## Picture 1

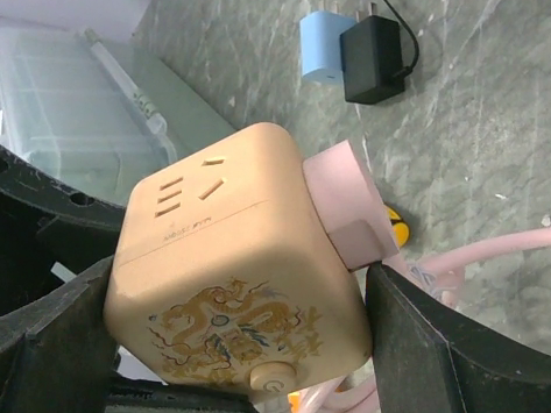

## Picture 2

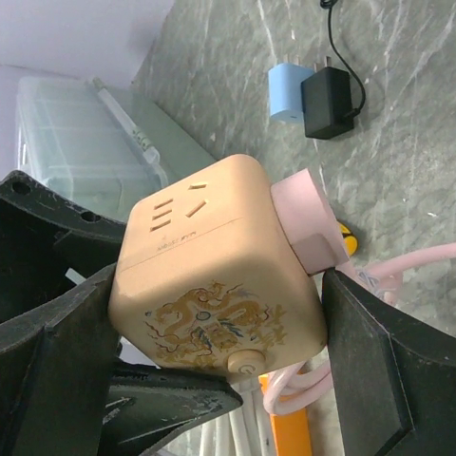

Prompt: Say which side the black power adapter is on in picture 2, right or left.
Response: Right

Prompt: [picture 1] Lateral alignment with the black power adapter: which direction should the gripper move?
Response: Right

